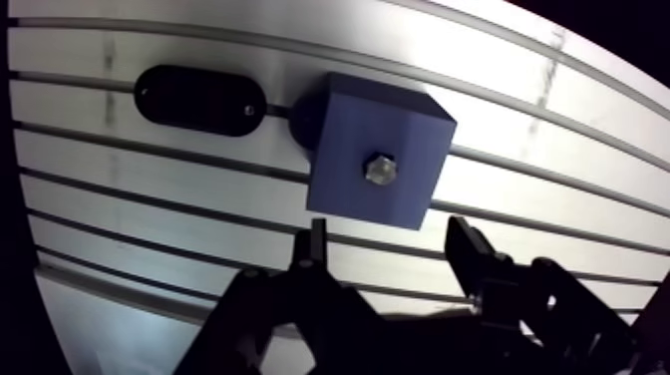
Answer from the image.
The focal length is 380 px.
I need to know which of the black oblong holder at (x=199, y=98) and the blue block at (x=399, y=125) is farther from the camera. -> the black oblong holder
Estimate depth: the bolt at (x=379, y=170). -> 217 millimeters
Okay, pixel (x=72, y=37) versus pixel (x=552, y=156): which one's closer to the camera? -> pixel (x=72, y=37)
